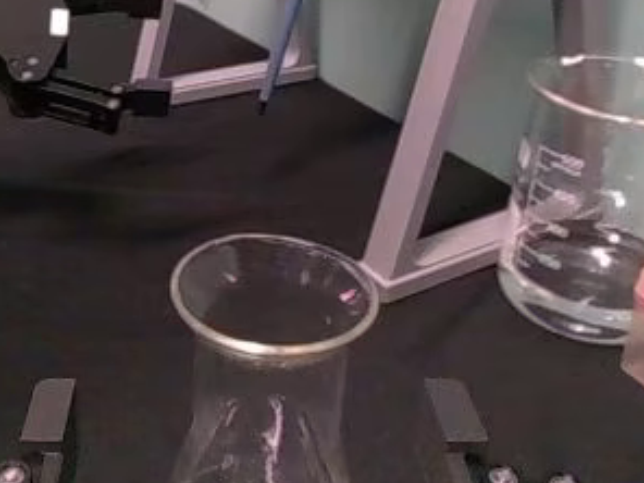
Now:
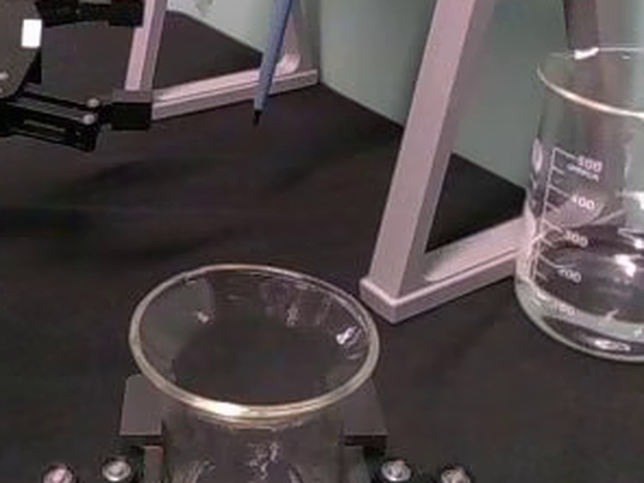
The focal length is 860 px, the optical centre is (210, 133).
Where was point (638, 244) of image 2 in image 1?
[613, 238]
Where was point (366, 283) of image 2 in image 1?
[362, 266]
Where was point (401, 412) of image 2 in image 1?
[394, 384]
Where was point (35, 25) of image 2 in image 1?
[63, 14]
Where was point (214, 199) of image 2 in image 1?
[218, 184]
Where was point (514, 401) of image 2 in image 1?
[495, 376]
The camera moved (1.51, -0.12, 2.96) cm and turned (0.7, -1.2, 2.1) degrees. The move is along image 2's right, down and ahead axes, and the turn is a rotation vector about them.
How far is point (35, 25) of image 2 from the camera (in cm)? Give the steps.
In image 1: (63, 14)
Lens distortion: small
Without the rotation = (63, 14) rotated by (-0.7, 1.2, -2.1) degrees = (78, 30)
Disparity in x = 78 - 35 = 43 px
Pixels from centre = 78 - 210 = -132 px
Depth = (focal length * move right - pixels from centre * move ahead) / disparity = (860 * 1.51 - (-132) * 2.96) / 43 = (1298.6 - (-390.72)) / 43 = 1689.32 / 43 = 39.3 cm
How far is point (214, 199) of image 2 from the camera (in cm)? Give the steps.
In image 1: (218, 184)
Lens distortion: small
Without the rotation = (218, 184) rotated by (-0.7, 1.2, -2.1) degrees = (238, 194)
Disparity in x = 238 - 214 = 24 px
Pixels from centre = 238 - 210 = 28 px
Depth = (focal length * move right - pixels from centre * move ahead) / disparity = (860 * 1.51 - 28 * 2.96) / 24 = (1298.6 - 82.88) / 24 = 1215.72 / 24 = 50.7 cm
